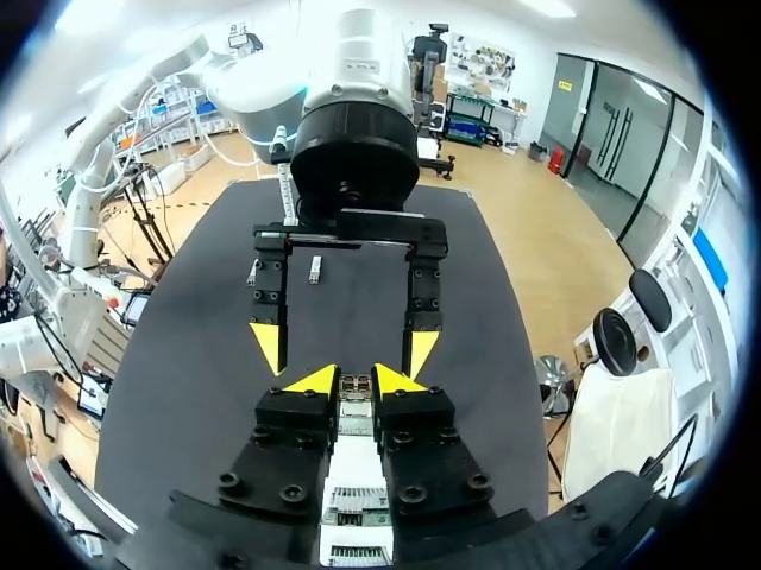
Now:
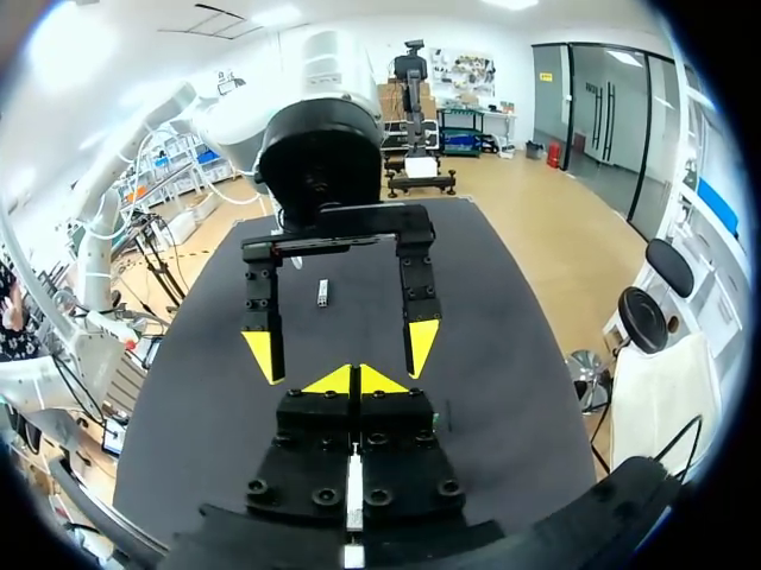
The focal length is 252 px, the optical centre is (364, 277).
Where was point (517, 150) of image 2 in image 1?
[520, 148]
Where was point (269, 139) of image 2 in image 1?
[307, 138]
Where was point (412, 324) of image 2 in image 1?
[415, 333]
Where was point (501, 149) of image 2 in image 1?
[504, 143]
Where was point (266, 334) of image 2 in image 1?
[276, 327]
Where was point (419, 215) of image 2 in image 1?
[438, 231]
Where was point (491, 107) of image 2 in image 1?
[503, 102]
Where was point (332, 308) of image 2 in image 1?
[323, 285]
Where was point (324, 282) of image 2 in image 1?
[317, 258]
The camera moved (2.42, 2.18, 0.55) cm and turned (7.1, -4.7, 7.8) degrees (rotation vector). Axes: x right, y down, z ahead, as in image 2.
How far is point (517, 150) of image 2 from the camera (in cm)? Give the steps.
Same point in image 1: (520, 148)
Lens distortion: too large to triangulate
Estimated depth ≈ 343.9 cm
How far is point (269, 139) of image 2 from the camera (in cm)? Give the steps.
Same point in image 1: (307, 138)
Lens distortion: too large to triangulate
Estimated depth ≈ 11.1 cm
